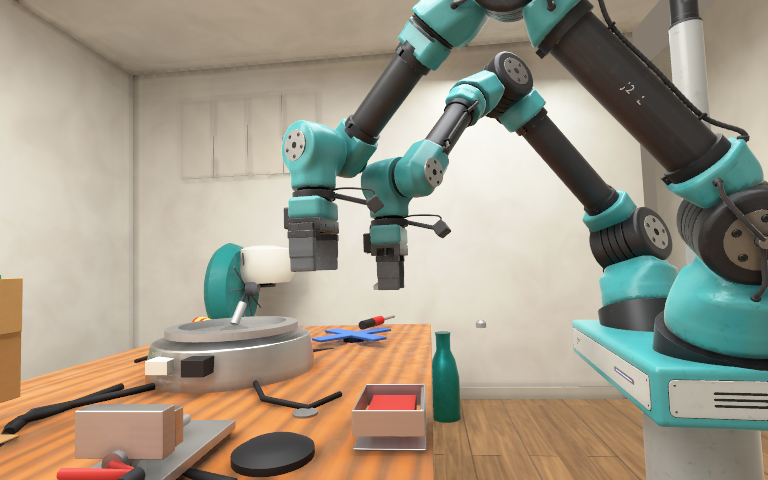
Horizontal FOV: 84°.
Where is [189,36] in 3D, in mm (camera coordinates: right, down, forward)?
(-1333, -1394, 2903)

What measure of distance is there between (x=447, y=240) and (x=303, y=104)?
1.516 metres

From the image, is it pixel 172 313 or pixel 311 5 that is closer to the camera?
pixel 311 5

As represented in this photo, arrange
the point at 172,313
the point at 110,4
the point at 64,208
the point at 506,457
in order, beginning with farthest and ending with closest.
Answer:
the point at 172,313, the point at 64,208, the point at 110,4, the point at 506,457

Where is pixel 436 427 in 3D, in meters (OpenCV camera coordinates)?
(0.311, 1.112, 2.512)

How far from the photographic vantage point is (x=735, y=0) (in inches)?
100.98

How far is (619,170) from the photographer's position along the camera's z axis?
9.848ft

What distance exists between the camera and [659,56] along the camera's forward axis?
11.178ft

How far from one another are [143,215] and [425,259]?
88.91 inches

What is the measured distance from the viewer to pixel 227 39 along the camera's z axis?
295.8 cm

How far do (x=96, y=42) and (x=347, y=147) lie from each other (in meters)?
3.185

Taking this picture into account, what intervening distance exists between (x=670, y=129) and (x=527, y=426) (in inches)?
92.22

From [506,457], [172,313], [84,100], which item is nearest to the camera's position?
[506,457]

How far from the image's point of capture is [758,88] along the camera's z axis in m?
2.417

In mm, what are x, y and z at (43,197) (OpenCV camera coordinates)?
(-2087, -261, 2597)

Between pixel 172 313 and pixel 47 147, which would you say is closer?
pixel 47 147

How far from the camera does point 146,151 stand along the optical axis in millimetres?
3397

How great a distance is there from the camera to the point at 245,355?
2.996 ft

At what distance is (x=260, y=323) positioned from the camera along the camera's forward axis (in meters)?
1.214

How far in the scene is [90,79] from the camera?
3003 millimetres

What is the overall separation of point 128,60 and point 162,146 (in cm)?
65.6

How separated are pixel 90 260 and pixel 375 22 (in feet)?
8.329
